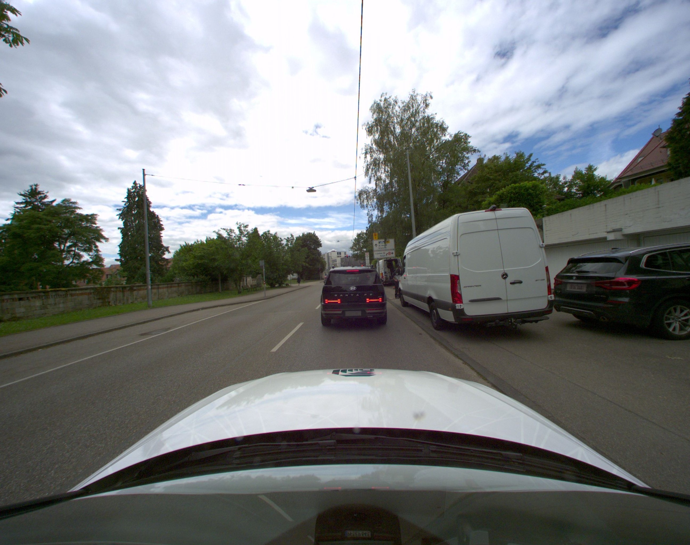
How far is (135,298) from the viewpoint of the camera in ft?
60.2

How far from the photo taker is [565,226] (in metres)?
11.1

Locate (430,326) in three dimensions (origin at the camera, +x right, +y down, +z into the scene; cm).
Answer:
(212, 145, 680)

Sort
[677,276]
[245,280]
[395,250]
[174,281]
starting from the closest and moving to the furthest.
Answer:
[677,276] → [395,250] → [174,281] → [245,280]

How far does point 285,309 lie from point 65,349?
6.62 meters

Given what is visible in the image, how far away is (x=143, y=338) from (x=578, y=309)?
11239 millimetres

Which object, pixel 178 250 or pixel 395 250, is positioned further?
pixel 178 250

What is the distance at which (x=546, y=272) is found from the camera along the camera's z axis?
5152mm

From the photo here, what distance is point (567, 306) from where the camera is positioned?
18.3ft

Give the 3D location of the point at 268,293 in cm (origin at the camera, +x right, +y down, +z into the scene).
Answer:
(-796, 215, 2525)

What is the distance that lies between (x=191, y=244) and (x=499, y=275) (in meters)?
34.5

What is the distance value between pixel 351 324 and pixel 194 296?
68.1ft

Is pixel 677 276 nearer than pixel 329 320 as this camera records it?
Yes

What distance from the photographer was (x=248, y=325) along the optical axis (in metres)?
8.28

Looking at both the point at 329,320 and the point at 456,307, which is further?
the point at 329,320

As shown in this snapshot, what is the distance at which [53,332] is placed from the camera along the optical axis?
899cm

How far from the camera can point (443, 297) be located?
5715 millimetres

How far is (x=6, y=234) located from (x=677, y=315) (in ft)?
184

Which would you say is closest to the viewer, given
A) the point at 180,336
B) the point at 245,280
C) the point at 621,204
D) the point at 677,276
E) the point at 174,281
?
the point at 677,276

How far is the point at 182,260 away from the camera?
1163 inches

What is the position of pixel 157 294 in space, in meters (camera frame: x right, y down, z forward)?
(-15.46, 1.85, 20.72)

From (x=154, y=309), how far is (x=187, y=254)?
17.5m

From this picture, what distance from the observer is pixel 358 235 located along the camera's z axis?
62289mm
